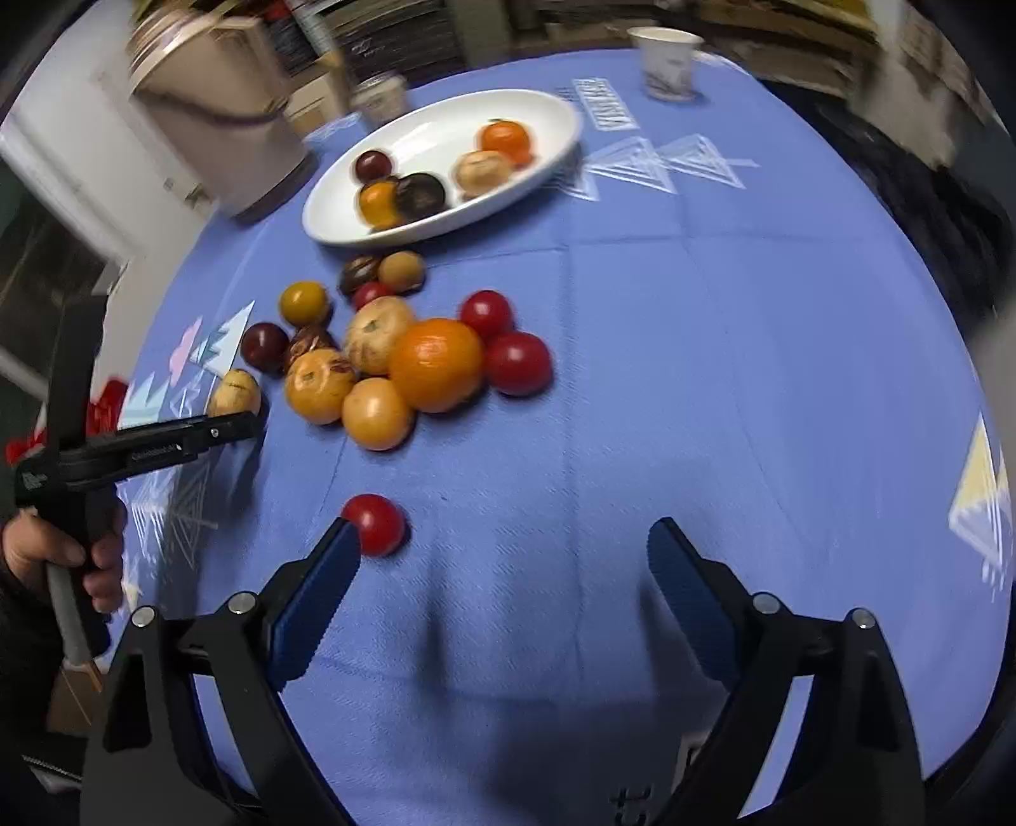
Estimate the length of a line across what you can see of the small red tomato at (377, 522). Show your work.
Real size ≈ 3.1 cm
Edge pixels: (362, 494), (394, 552)
Apparent size = √((394 - 362)² + (552 - 494)²) = 66 px
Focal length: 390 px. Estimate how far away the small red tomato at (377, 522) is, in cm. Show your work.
Depth = focal length · real size / apparent size = 390 · 3.1 / 66 = 18.3 cm
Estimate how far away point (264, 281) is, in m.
0.321
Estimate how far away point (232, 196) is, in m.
0.362
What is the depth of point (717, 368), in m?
0.175
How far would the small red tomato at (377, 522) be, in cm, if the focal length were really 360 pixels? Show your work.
Depth = focal length · real size / apparent size = 360 · 3.1 / 66 = 16.9 cm
